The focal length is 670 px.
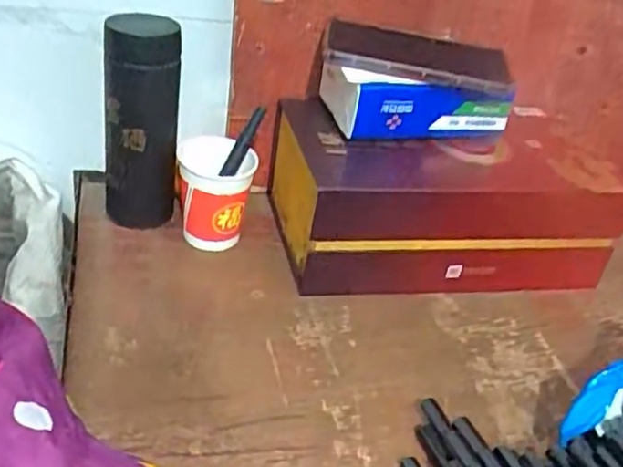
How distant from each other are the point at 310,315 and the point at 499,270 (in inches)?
7.26

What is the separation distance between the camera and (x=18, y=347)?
0.295 m

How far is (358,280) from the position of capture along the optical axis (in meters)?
0.594

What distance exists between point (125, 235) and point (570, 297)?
0.418 m

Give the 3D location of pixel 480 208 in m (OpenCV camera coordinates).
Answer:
(0.142, -0.021, 0.571)

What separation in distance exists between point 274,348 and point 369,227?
0.417 ft

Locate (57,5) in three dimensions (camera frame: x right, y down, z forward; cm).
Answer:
(-22.0, -19.6, 57.6)

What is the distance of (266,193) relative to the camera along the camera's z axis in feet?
2.265

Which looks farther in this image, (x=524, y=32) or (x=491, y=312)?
(x=524, y=32)

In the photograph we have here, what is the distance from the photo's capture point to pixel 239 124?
67.7 centimetres

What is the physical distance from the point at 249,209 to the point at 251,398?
0.840ft

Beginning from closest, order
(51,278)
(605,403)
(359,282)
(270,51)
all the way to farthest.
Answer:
(605,403) → (51,278) → (359,282) → (270,51)

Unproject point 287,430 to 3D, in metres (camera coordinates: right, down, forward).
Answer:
(-0.016, 0.135, 0.463)

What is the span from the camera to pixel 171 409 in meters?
0.458

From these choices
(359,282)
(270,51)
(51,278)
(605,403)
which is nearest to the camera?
(605,403)

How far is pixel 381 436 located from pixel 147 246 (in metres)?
0.272

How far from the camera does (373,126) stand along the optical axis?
1.946 feet

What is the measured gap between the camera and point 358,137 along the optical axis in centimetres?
59.0

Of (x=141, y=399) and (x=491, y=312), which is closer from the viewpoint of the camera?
(x=141, y=399)

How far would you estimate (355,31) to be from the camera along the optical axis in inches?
24.27

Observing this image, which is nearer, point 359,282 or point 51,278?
point 51,278

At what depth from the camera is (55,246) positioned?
57.6 centimetres

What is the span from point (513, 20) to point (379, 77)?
0.650 ft
